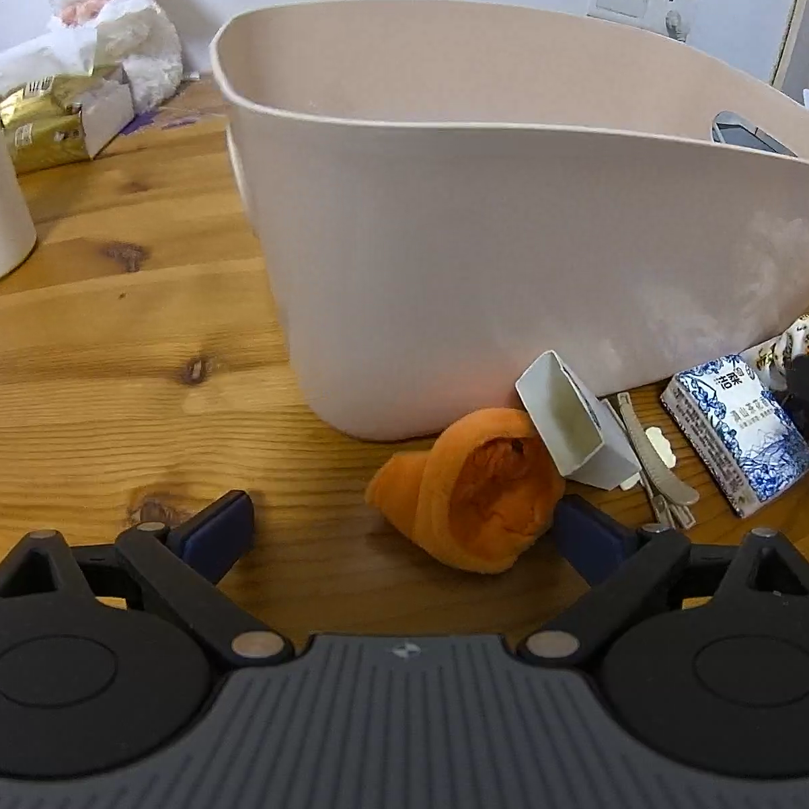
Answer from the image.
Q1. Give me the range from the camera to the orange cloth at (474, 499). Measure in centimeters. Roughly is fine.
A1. Its depth is about 14 cm.

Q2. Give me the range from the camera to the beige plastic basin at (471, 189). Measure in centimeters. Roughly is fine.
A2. Its depth is about 9 cm.

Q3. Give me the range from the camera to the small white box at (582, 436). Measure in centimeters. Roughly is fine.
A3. Its depth is about 12 cm.

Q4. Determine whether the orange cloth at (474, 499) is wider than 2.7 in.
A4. no

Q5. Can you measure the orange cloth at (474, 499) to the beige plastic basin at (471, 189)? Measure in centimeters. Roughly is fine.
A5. Roughly 9 cm.

